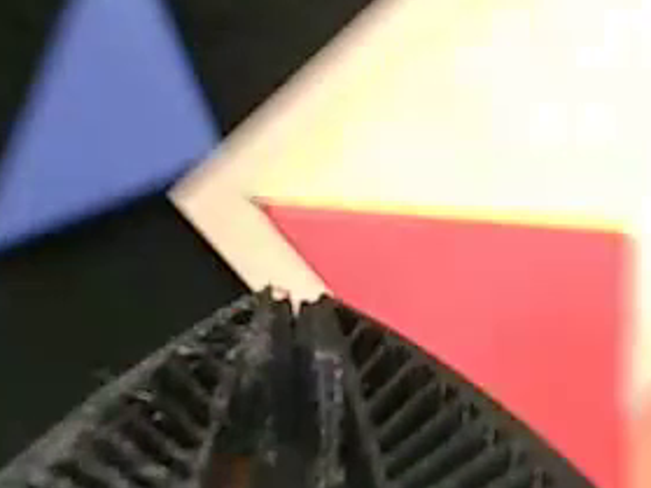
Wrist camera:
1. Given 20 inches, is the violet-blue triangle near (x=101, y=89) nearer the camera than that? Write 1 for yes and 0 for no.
1
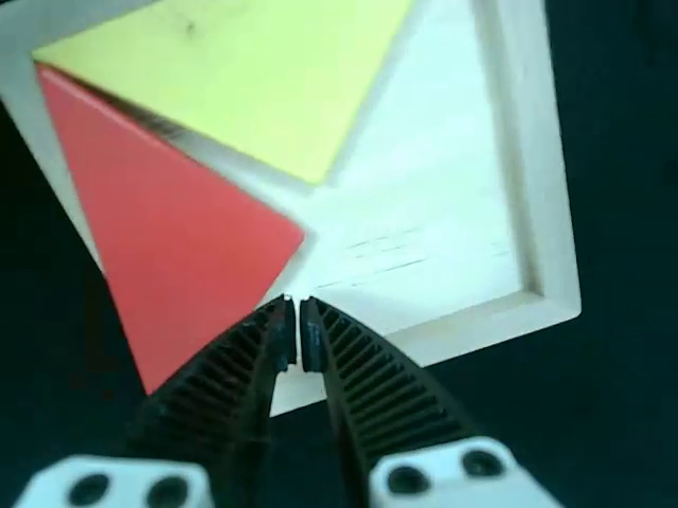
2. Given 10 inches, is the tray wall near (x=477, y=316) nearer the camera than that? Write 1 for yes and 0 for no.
1
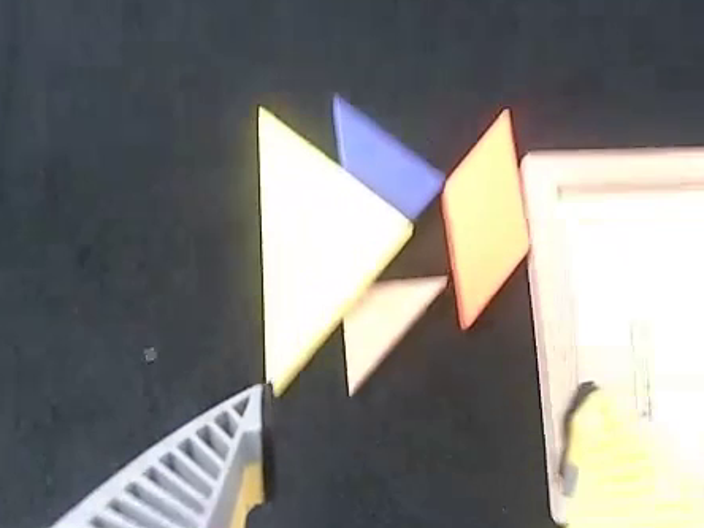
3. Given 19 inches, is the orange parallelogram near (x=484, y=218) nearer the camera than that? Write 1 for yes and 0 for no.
1
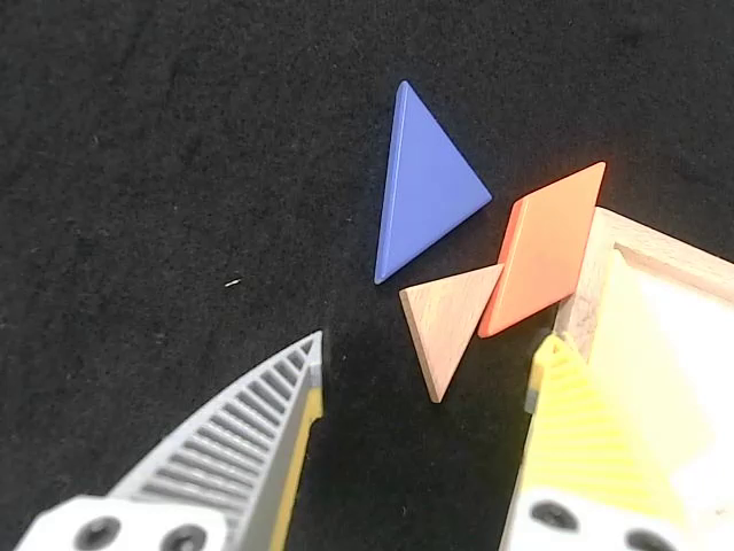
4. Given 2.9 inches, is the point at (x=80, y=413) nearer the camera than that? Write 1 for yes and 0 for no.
0
